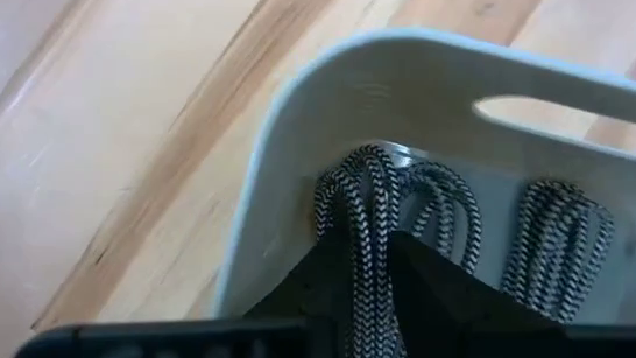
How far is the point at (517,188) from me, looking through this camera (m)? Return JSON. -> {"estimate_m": 0.111}
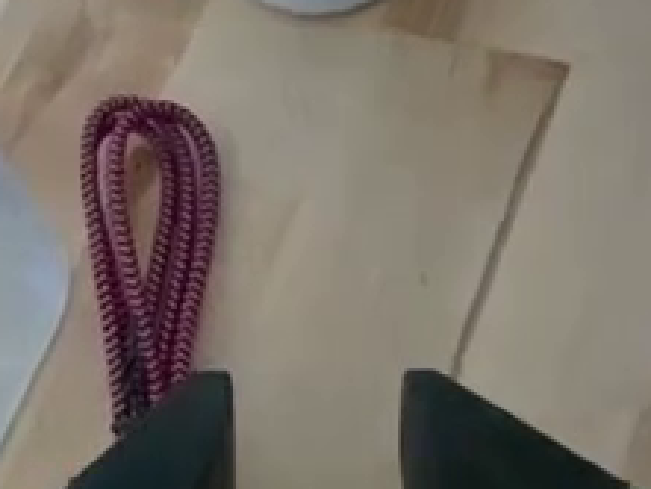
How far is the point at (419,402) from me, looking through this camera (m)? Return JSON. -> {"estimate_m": 0.099}
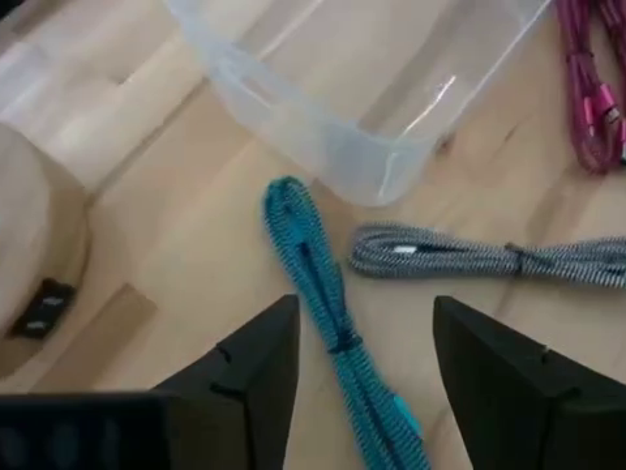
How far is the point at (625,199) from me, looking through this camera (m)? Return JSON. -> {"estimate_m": 0.223}
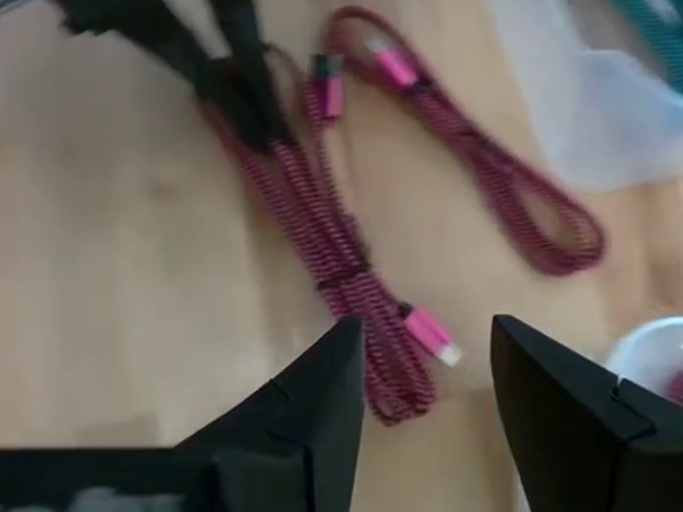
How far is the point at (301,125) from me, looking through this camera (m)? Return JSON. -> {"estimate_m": 0.219}
